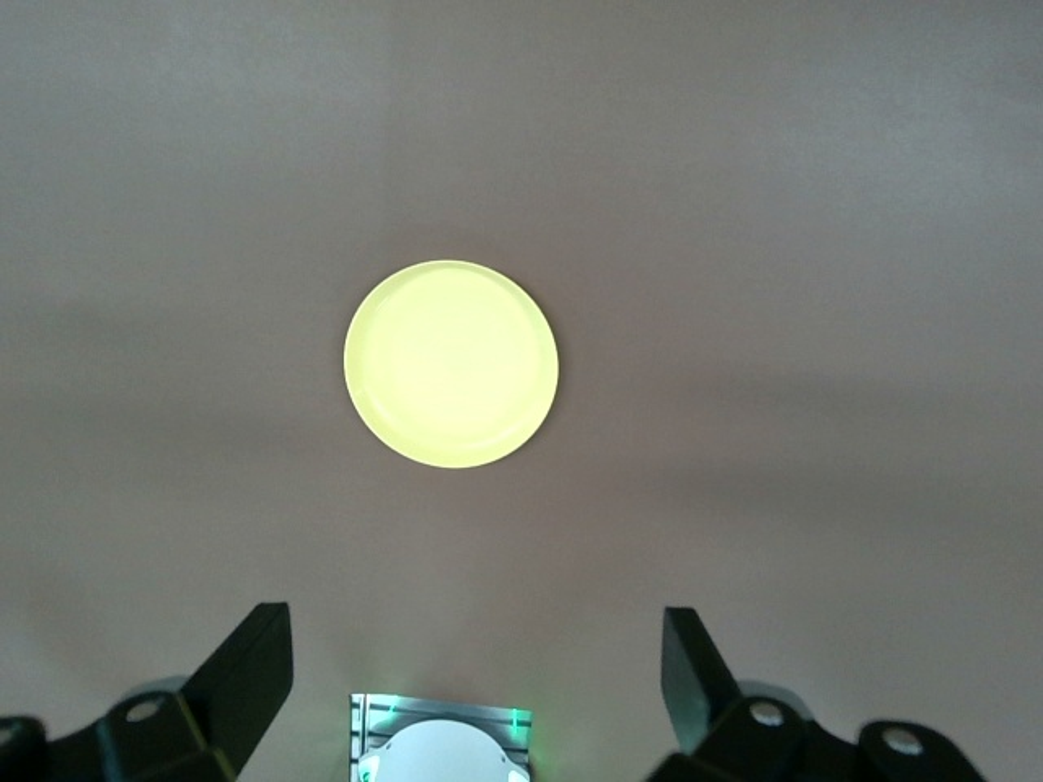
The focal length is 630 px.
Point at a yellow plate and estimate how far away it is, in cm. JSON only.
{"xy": [450, 354], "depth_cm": 55.6}
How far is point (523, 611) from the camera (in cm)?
63.4
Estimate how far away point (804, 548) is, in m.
0.604
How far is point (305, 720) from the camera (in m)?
0.681
